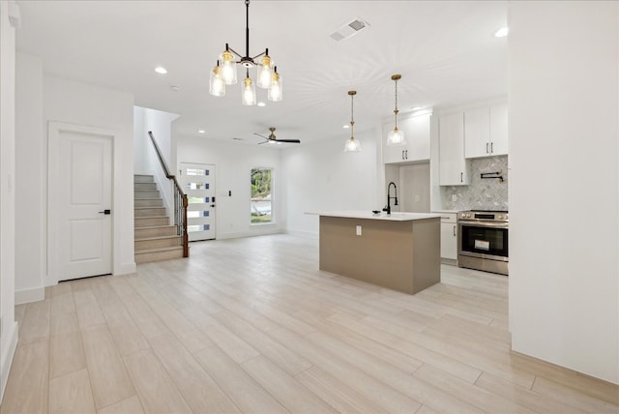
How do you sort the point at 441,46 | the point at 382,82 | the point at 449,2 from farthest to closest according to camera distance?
the point at 382,82
the point at 441,46
the point at 449,2

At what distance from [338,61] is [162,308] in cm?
350

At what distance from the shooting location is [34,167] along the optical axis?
3494mm

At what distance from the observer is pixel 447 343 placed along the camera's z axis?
93.6 inches

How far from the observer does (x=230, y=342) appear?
240cm

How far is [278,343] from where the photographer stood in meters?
2.38

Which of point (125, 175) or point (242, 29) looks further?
point (125, 175)

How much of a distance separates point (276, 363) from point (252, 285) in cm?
194

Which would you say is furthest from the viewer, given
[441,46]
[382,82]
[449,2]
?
[382,82]

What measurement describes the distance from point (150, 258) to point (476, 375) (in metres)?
5.36

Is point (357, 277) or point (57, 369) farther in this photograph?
point (357, 277)

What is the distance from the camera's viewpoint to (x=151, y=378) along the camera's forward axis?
1.93 metres

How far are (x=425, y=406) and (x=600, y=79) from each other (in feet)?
7.63

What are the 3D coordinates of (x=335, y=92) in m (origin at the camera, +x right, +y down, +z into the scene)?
(0.41, -1.81, 4.56)

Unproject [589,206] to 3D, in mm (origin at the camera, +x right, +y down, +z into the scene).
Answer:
(1855, -3, 1912)

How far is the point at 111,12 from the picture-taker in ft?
8.60

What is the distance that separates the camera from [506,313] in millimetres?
2973

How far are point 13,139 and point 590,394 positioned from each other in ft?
15.1

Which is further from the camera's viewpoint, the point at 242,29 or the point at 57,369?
the point at 242,29

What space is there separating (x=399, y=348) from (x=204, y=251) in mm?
5294

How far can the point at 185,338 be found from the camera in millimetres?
2484

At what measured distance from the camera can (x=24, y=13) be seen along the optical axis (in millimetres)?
2643

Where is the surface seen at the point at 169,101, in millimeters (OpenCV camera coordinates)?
(-2405, -1822, 4965)
